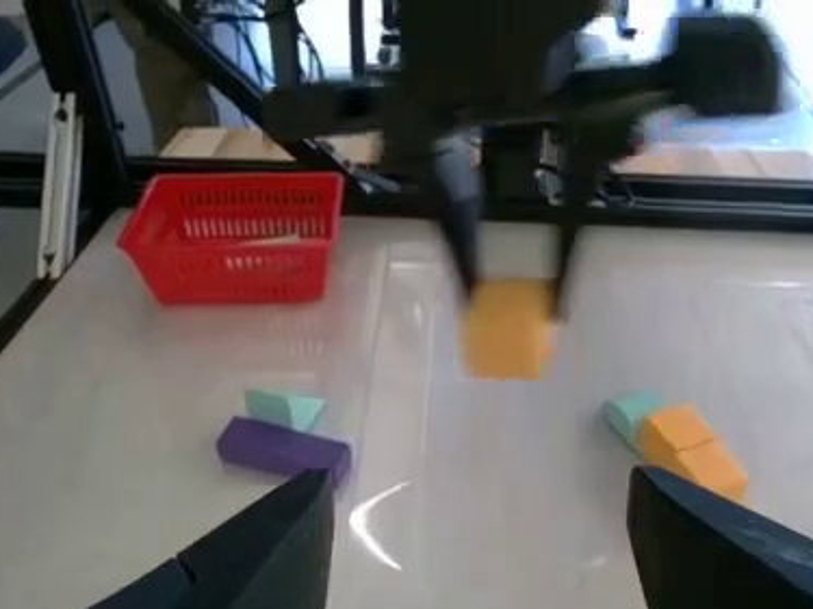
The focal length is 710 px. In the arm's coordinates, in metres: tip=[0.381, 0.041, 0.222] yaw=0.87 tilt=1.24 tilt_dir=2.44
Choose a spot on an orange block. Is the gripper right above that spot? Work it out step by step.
Orange block: at (675, 434)
Going straight down, the gripper lands: below the picture
Offset right in the picture ≈ 0.123 m
Offset up in the picture ≈ 0.211 m
Picture right, in the arm's axes = (cos(yaw), sin(yaw)) = (cos(0.87), sin(0.87)) = (0.645, 0.764)
Picture up, in the arm's axes = (-sin(yaw), cos(yaw)) = (-0.764, 0.645)
Move = offset right × picture right + offset up × picture up = 0.123 × (0.645, 0.764) + 0.211 × (-0.764, 0.645) = (-0.082, 0.230) m
Target = tip + move = (0.381, 0.041) + (-0.082, 0.230) = (0.299, 0.271) m
Length of the move = √((-0.082)² + 0.230²) = 0.244 m
Lined up (within 0.02 m)? 0.244 ≥ 0.02, so no
